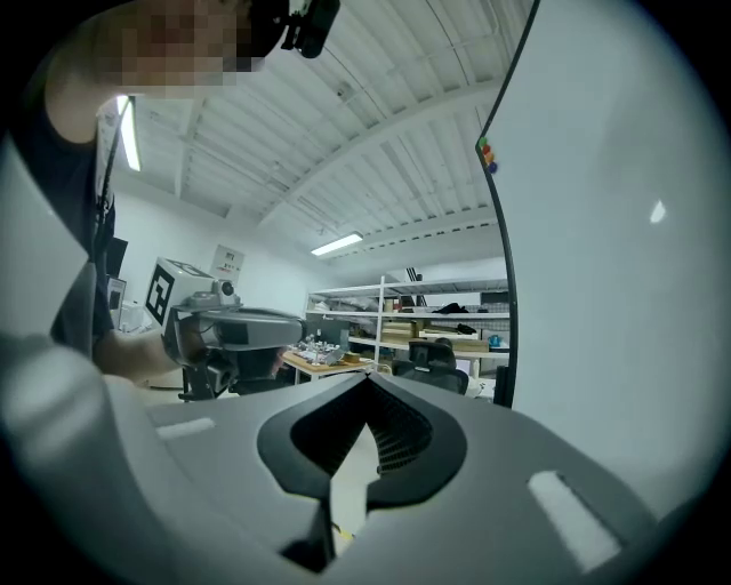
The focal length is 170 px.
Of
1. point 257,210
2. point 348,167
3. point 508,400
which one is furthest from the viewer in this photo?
point 257,210

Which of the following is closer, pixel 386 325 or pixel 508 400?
pixel 508 400

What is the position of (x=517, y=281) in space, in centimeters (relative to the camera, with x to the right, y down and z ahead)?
(27.8, -1.6, 26.2)

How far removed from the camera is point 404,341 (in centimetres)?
210.4

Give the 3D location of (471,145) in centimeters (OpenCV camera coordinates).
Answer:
(97.0, -136.1, 120.3)

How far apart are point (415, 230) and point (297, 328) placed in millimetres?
2726

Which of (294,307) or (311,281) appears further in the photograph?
(311,281)

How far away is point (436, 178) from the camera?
1.704 metres

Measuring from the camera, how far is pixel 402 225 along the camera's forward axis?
8.873 ft

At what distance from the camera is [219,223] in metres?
2.206

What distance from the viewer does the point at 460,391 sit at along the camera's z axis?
2.793 feet

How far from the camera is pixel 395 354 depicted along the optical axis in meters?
2.685

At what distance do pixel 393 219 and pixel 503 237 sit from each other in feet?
8.271

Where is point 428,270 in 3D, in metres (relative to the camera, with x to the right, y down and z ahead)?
(1.690, -0.556, 4.649)

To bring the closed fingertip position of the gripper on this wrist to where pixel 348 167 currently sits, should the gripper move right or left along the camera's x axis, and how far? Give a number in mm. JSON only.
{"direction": "left", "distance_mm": 208}

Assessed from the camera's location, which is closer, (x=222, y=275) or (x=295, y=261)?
(x=222, y=275)

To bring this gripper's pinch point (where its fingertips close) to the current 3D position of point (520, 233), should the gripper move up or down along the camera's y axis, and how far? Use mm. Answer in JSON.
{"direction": "up", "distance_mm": 158}

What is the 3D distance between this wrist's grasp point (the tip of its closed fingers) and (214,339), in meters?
0.141

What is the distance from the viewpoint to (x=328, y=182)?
196.5 centimetres

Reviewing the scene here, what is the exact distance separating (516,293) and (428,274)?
4.649 meters

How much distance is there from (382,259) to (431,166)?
2.022m

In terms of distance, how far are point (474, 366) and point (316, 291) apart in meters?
2.898

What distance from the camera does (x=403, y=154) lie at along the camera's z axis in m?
1.478

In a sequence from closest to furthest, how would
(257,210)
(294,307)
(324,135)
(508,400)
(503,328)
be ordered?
1. (508,400)
2. (324,135)
3. (503,328)
4. (257,210)
5. (294,307)

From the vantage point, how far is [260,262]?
2762mm

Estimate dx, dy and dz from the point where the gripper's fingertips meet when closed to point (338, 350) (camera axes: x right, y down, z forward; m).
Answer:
(-0.348, 0.673, 1.911)

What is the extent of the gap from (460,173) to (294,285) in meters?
3.277
